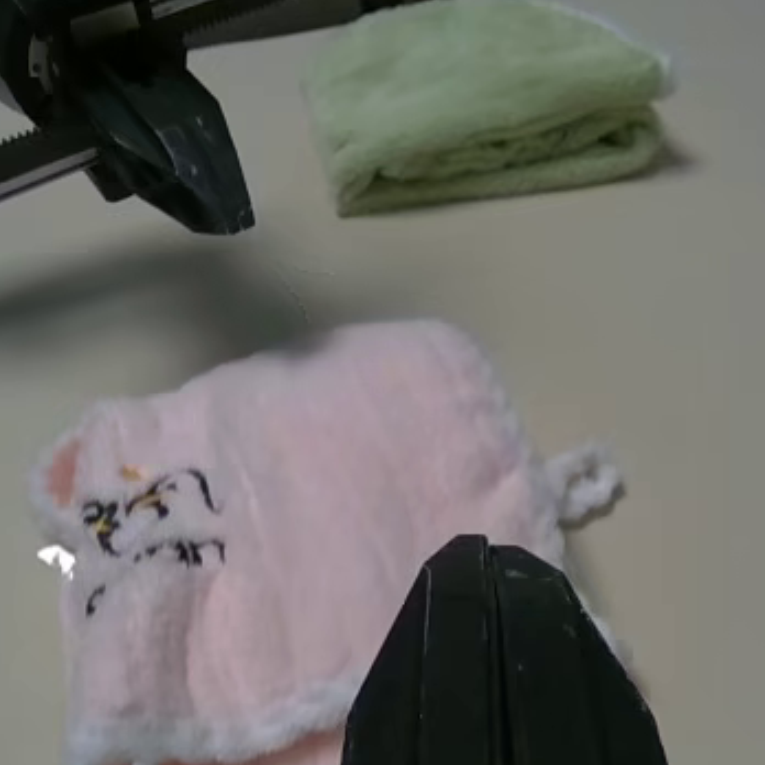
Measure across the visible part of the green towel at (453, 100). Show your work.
Physical size ≈ 17.3 cm
Edge pixels: (313, 120), (666, 70)
Apparent size = √((666 − 313)² + (120 − 70)²) = 357 px
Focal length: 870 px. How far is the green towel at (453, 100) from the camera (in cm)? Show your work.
Distance = focal length × physical size / apparent size = 870 × 17.3 / 357 = 42.2 cm
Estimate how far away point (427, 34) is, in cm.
44.6
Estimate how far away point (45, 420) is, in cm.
32.4
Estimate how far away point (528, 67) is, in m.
0.42
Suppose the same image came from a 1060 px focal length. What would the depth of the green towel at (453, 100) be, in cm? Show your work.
Distance = focal length × physical size / apparent size = 1060 × 17.3 / 357 = 51.4 cm
